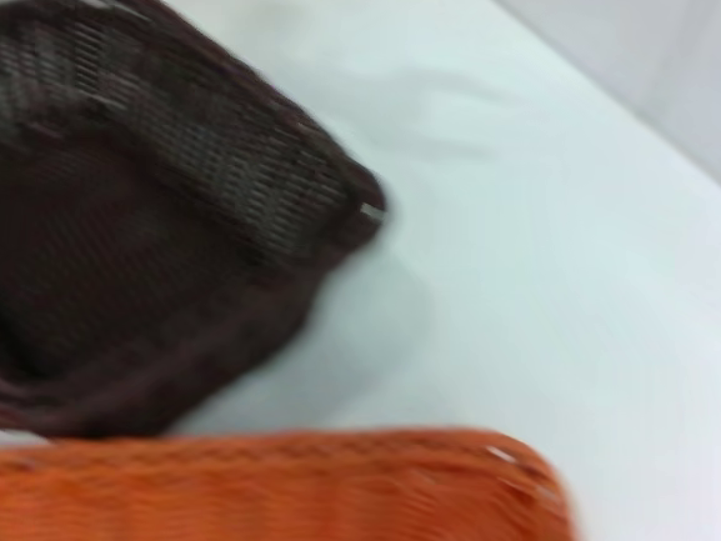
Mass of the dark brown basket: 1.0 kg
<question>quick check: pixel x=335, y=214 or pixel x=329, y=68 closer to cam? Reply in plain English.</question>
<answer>Should be pixel x=335, y=214.</answer>
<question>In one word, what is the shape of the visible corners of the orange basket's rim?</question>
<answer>Rounded</answer>
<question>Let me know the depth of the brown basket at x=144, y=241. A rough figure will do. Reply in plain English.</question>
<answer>I'd estimate 17in.</answer>
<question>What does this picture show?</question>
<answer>The picture is a blurry view of parts of a dark brown basket and an orange basket on a white surface.</answer>
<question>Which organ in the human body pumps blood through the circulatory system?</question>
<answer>The heart pumps blood through the circulatory system.</answer>
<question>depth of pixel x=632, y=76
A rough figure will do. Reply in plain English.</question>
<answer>It's roughly 22in from the lens.</answer>
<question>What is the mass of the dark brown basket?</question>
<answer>The mass of the dark brown basket is 1.0 kg.</answer>
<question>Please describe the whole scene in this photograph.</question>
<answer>A dark brown woven-looking basket and an orange basket rest on a smooth white surface, both only partly in view. The dark basket appears empty, and the orange one is at the bottom of the picture. The image is blurry, with a pale grey area at the upper right.</answer>
